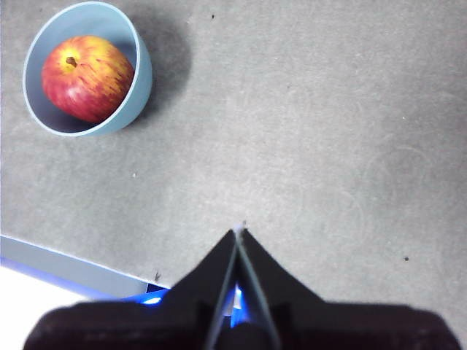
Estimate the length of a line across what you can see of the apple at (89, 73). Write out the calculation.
True size ≈ 7.1 cm
Opposite edges: (61, 108), (112, 45)
Apparent size = √((112 − 61)² + (108 − 45)²) = 81 px
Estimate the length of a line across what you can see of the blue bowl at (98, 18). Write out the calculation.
True size ≈ 12.0 cm
Opposite edges: (24, 68), (151, 68)
Apparent size = 151 − 24 = 127 px
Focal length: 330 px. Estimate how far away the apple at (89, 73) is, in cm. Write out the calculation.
Distance from the camera = focal length × true size / apparent size = 330 × 7.1 / 81 = 28.9 cm
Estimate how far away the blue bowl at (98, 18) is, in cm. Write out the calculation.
Distance from the camera = focal length × true size / apparent size = 330 × 12.0 / 127 = 31.2 cm
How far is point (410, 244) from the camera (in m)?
0.251
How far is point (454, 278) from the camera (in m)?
0.241
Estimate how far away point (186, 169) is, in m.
0.307
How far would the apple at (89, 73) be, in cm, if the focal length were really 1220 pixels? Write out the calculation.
Distance from the camera = focal length × true size / apparent size = 1220 × 7.1 / 81 = 106.9 cm
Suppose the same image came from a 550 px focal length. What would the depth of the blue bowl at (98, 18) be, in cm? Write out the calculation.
Distance from the camera = focal length × true size / apparent size = 550 × 12.0 / 127 = 52.0 cm
